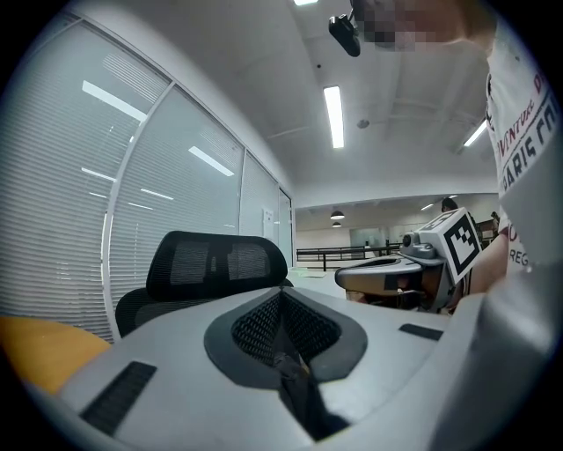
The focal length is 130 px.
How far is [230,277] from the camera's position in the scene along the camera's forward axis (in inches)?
13.40

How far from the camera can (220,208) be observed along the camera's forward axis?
3.748 ft

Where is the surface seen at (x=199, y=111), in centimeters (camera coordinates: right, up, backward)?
(-73.7, 101.5, -87.0)

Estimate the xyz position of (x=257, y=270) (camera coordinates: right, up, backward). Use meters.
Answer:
(-0.070, -0.140, -0.378)

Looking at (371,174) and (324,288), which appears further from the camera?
(371,174)

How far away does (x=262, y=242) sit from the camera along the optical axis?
40.8cm

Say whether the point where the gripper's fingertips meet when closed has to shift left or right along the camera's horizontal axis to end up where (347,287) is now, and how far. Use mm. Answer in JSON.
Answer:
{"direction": "right", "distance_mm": 72}

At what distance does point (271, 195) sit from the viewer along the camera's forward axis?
2222 millimetres

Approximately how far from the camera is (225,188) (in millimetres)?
1225

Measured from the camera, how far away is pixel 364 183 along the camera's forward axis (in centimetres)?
292.7

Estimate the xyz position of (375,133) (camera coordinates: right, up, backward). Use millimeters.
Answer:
(2112, 2027, -2266)

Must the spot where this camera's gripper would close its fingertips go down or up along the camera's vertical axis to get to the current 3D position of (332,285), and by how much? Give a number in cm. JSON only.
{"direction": "down", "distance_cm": 50.0}

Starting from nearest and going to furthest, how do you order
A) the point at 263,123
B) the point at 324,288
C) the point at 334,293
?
the point at 334,293 → the point at 324,288 → the point at 263,123

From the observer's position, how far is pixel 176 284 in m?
0.223

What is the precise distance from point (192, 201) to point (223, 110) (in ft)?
3.745

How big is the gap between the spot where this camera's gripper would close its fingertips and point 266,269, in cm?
29.2

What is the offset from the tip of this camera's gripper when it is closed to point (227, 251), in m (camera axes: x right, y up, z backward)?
(-0.161, -0.026, -0.250)

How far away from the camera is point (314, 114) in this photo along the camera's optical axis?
1945mm

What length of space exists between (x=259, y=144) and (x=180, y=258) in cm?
218.6

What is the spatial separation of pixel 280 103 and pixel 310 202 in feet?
7.557

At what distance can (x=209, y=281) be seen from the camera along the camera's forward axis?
30.0cm

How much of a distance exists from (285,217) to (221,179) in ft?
6.236

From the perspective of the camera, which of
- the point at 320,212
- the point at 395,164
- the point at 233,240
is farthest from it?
the point at 320,212

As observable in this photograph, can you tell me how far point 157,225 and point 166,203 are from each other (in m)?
0.158

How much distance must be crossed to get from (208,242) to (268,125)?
2.694 m

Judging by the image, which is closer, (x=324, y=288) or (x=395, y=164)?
(x=324, y=288)

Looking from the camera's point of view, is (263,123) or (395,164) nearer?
(263,123)
